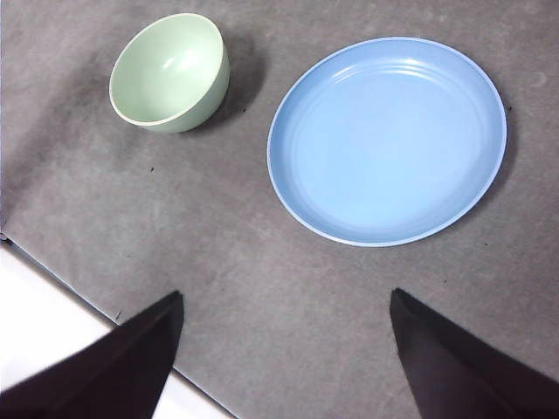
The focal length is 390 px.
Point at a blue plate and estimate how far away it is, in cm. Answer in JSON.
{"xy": [387, 139], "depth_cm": 35.8}
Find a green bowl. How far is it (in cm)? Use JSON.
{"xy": [169, 78], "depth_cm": 46.0}
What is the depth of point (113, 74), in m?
0.424
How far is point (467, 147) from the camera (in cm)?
33.1
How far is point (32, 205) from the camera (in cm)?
47.9
